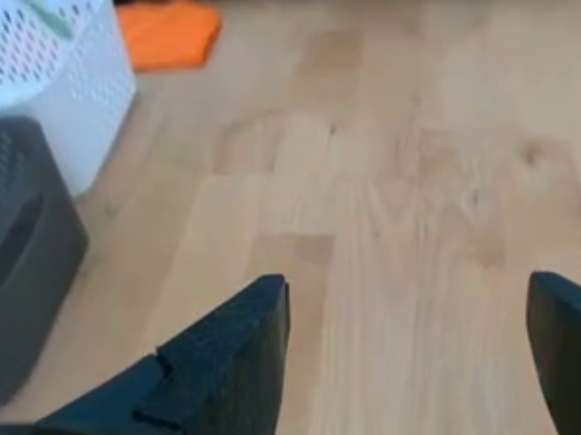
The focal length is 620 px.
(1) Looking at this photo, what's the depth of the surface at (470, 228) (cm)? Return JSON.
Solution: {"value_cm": 33.8}
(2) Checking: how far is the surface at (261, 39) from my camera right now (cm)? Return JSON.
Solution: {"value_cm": 51.2}
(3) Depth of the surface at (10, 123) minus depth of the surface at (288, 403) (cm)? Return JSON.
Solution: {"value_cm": 5.4}
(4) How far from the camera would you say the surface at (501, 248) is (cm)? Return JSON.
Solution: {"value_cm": 32.6}
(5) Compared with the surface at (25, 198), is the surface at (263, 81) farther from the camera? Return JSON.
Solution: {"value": true}
